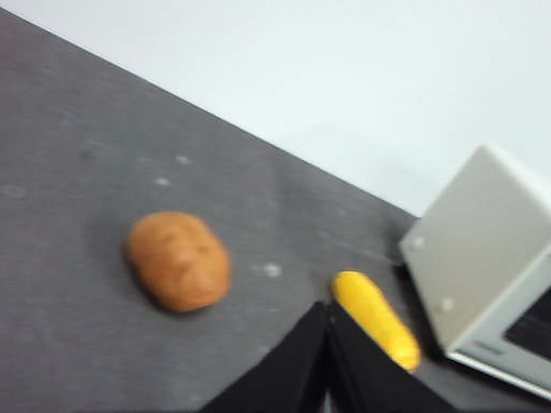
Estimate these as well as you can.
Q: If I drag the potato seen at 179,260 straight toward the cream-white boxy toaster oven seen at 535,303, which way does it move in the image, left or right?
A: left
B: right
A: B
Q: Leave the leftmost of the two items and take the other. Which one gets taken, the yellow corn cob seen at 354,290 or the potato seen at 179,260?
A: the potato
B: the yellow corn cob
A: B
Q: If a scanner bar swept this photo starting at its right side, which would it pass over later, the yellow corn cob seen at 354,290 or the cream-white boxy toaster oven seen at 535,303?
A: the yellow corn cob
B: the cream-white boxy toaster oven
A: A
